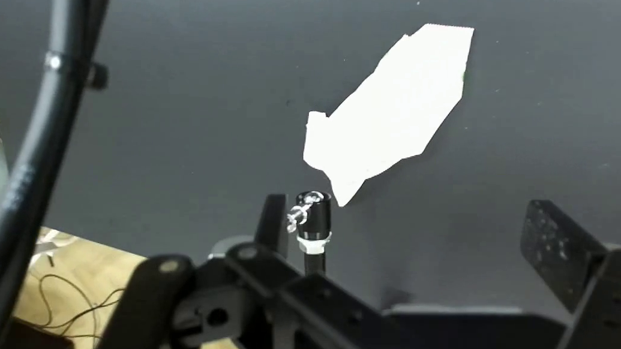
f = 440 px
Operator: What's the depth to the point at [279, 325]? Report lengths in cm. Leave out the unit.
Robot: 9.7
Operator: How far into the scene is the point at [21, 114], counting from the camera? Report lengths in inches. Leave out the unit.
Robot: 30.4
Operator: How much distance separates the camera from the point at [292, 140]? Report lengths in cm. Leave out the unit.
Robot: 62.3
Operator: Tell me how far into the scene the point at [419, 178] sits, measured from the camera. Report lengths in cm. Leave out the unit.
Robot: 58.2
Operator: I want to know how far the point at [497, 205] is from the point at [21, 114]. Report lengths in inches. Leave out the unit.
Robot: 30.6
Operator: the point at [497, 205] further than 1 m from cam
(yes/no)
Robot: No.
